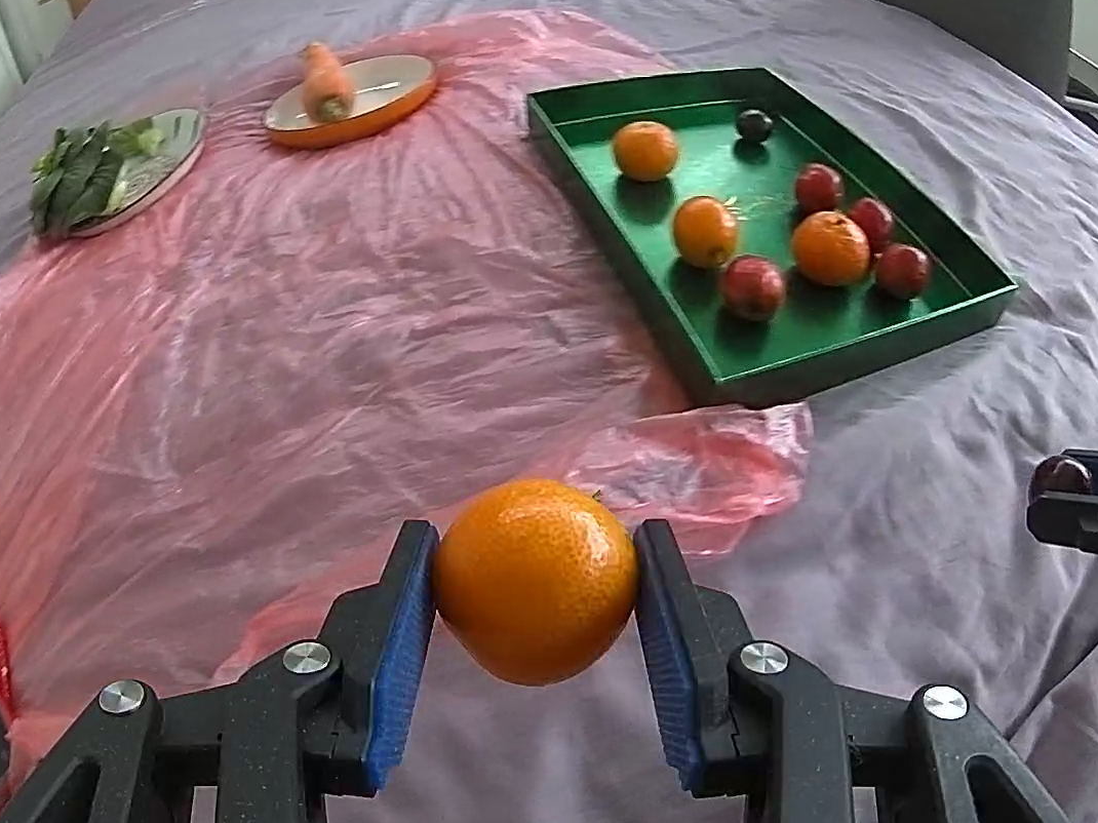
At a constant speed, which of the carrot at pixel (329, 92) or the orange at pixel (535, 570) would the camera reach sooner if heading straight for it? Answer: the orange
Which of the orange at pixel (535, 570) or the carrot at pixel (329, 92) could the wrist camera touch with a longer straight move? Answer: the carrot
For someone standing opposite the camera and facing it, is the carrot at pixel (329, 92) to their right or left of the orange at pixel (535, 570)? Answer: right
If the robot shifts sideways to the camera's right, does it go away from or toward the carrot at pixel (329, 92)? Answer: away from
